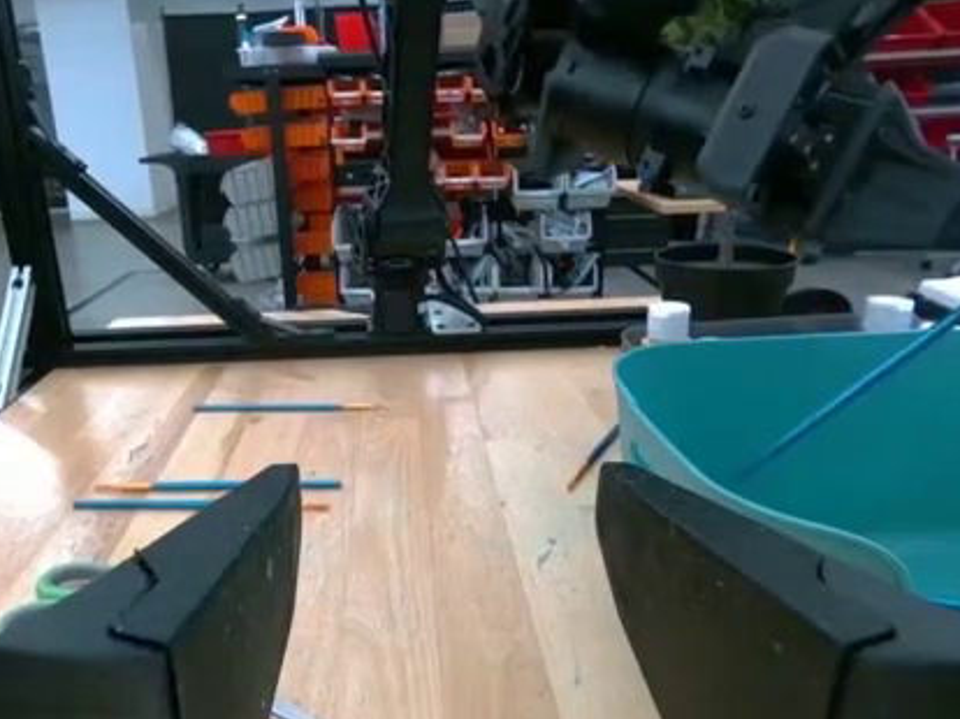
- From the fingertips, how far forward (along the gripper axis) is the thin brush seen at 884,383, in centimeters?
- In the gripper's forward direction, the gap from the tips to the thin brush seen at 884,383 measures 24.1 cm.
- Which way to the thin brush seen at 884,383 from the tool tip, left or right?
- To bring the tool in line with the thin brush seen at 884,383, nudge it right.
